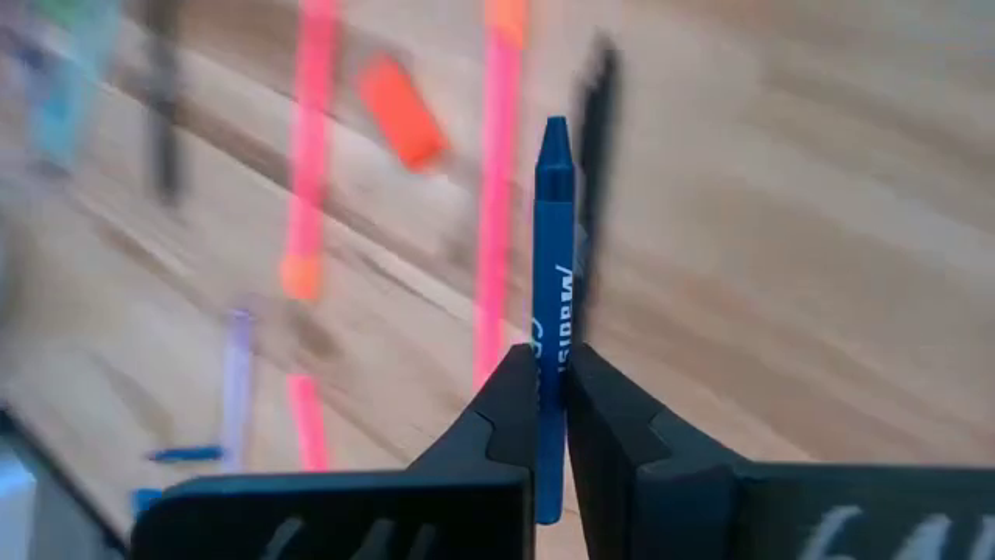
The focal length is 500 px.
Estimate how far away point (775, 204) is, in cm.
16.8
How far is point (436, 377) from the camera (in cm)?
23.7
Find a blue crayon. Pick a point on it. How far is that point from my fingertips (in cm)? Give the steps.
Where the fingertips would meet: at (556, 367), depth ≈ 10.9 cm
Blue crayon: at (552, 296), depth ≈ 9.4 cm
Forward = object depth - fingertip depth = 9.4 - 10.9 = -1.5 cm
Right of the fingertips ≈ -0.2 cm
Down from the fingertips ≈ -1.6 cm
Distance = √(forward² + right² + down²) = √((-1.5)² + (-0.2)² + (-1.6)²) = 2.2 cm
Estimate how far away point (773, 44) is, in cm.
16.3
